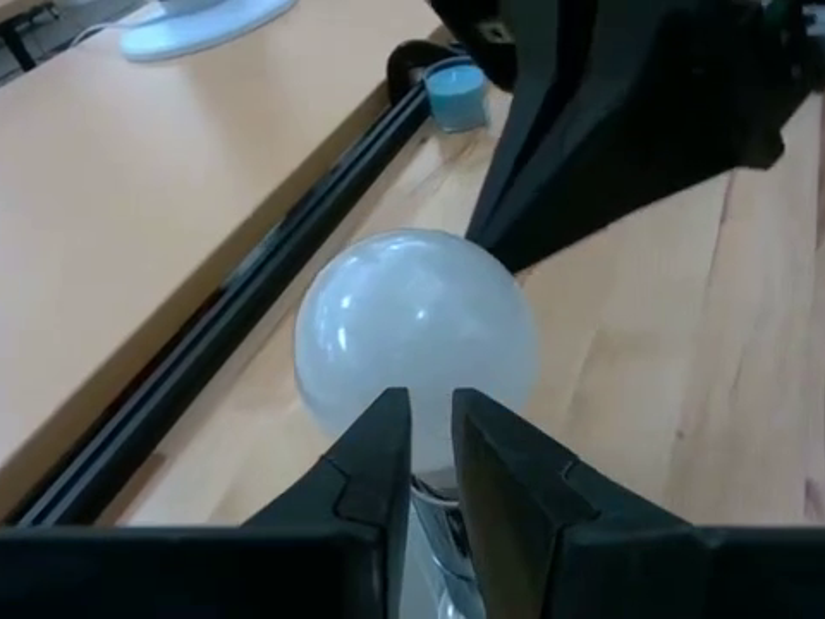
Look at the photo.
Operator: From this vantage point, how far off is the bulb at 416,317 in cm?
Robot: The bulb at 416,317 appears at a camera distance of 11.8cm.
Operator: how do i move the hand so it points straight at the bulb at 416,317, left/right and up/down
Report lengths in cm.
Robot: In the plane perpendicular to the gripper's axis, the tool must move to align with the bulb at 416,317 by 0.3cm left and 1.4cm up.
